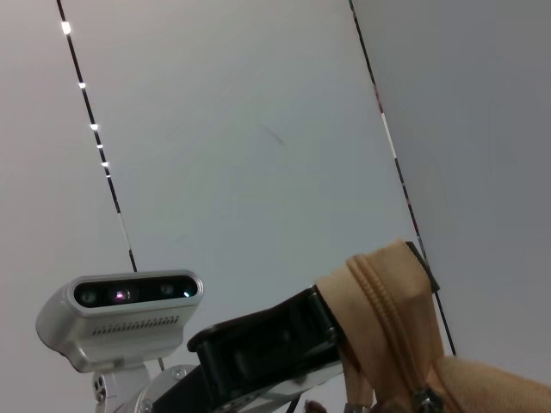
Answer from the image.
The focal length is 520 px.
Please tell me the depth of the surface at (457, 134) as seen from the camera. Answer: Its depth is about 0.714 metres.
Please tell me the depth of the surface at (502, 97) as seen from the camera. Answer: Its depth is about 0.630 metres.
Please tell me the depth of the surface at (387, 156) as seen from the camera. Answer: Its depth is about 0.840 metres.
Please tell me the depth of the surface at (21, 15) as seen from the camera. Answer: Its depth is about 0.721 metres.
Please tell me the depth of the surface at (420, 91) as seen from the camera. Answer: Its depth is about 0.760 metres.
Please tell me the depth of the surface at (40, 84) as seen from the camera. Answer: Its depth is about 0.716 metres.
